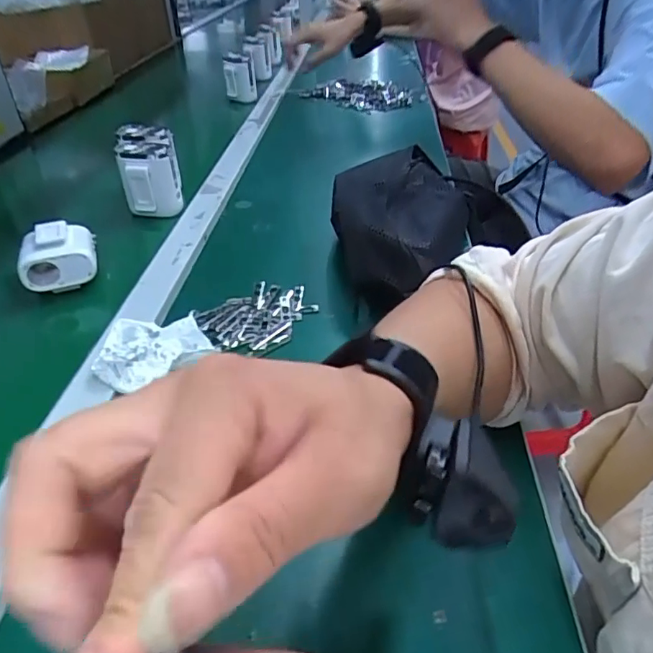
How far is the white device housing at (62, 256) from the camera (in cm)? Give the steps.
Opposite edges: (18, 256), (97, 256)
True size ≈ 7.9 cm
Apparent size = 97 - 18 = 79 px
Focal length ≈ 530 px
Distance from the camera = focal length × true size / apparent size = 530 × 7.9 / 79 = 53.0 cm
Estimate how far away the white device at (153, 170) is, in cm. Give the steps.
Opposite edges: (140, 123), (157, 217)
True size ≈ 12.2 cm
Apparent size = √((157 - 140)² + (217 - 123)²) = 96 px
Distance from the camera = focal length × true size / apparent size = 530 × 12.2 / 96 = 67.4 cm
